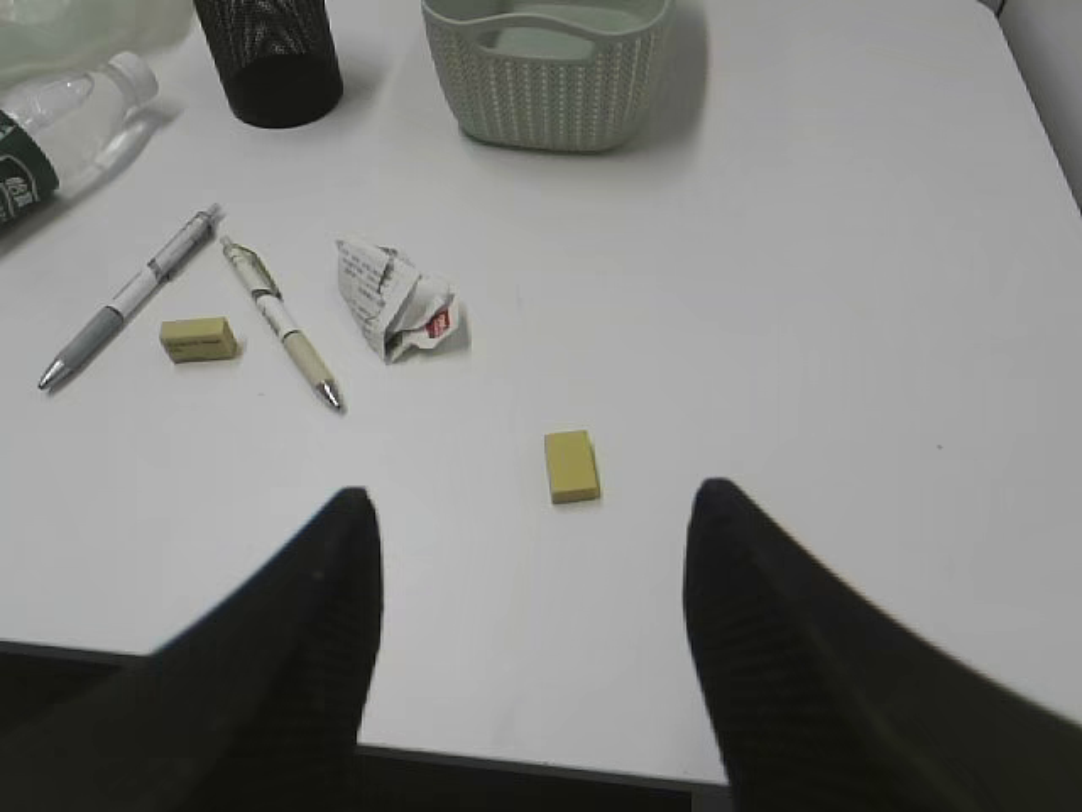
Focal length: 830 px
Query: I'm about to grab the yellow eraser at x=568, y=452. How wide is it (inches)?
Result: 0.8 inches
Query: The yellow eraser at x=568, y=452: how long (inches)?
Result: 1.3 inches
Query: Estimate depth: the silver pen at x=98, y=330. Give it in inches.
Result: 17.3 inches
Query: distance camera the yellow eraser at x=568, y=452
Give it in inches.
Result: 15.0 inches
